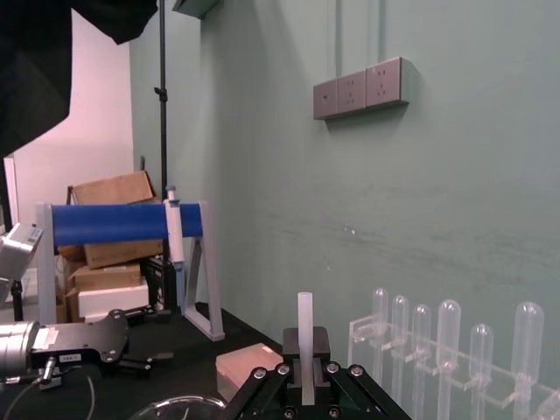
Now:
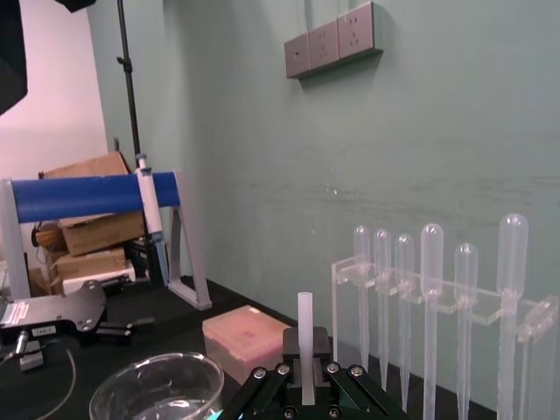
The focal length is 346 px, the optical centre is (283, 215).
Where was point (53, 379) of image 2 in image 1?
[69, 401]
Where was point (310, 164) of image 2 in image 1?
[330, 203]
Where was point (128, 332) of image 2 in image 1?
[148, 367]
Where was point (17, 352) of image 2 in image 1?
[45, 377]
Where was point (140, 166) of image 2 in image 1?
[169, 197]
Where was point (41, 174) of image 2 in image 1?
[70, 188]
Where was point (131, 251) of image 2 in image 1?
[147, 268]
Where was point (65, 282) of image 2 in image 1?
[81, 293]
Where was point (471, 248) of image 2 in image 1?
[487, 329]
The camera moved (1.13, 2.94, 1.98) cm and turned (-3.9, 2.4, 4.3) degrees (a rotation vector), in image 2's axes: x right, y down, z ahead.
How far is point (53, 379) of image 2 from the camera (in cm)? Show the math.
In image 1: (69, 401)
Lens distortion: small
With the camera's turn undone = (69, 401) rotated by (3.9, -2.4, -4.3) degrees = (70, 392)
Shift in x = 70 - 53 = 17 px
Pixels from centre = 70 - 283 = -213 px
Depth = (focal length × move right - pixels from centre × move ahead) / shift = (346 × 1.13 - (-213) × 1.98) / 17 = (390.98 - (-421.74)) / 17 = 812.72 / 17 = 47.8 cm
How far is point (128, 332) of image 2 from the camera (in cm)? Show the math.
In image 1: (148, 367)
Lens distortion: small
With the camera's turn undone = (148, 367) rotated by (3.9, -2.4, -4.3) degrees = (146, 352)
Shift in y = 352 - 332 = 20 px
Pixels from centre = 352 - 215 = 137 px
Depth = (focal length × move down - pixels from centre × move ahead) / shift = (346 × 2.94 - 137 × 1.98) / 20 = (1017.24 - 271.26) / 20 = 745.98 / 20 = 37.3 cm
